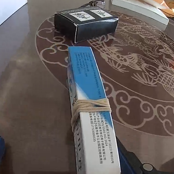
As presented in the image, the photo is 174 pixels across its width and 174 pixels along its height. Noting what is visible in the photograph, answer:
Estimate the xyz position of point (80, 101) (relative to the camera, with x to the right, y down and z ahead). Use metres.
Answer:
(-0.005, 0.010, 0.097)

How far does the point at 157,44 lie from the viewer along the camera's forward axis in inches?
11.05

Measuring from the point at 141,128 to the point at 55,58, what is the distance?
137 millimetres

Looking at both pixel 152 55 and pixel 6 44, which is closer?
pixel 6 44

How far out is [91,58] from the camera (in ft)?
0.416

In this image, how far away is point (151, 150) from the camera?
132mm

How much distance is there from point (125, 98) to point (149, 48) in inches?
5.93

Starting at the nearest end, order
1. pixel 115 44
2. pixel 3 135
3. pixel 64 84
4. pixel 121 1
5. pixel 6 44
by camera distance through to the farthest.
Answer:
pixel 3 135
pixel 64 84
pixel 6 44
pixel 115 44
pixel 121 1

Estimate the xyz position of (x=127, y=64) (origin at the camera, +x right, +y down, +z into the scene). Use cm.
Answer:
(6.3, -3.4, 20.8)

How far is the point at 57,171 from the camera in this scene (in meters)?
0.102

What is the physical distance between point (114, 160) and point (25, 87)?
11.9cm

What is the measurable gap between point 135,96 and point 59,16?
164 millimetres

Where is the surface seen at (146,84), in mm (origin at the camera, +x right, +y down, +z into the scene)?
(86, -5, 190)

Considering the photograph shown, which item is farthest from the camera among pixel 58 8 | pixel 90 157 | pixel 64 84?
pixel 58 8

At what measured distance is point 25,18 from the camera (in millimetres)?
252

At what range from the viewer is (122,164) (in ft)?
0.272

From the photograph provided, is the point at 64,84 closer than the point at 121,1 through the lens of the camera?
Yes

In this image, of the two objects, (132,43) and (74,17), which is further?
(132,43)

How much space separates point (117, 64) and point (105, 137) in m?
0.136

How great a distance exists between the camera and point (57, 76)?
0.165 metres

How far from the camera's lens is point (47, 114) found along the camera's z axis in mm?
133

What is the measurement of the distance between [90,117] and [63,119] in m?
0.050

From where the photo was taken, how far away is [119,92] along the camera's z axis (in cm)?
16.9
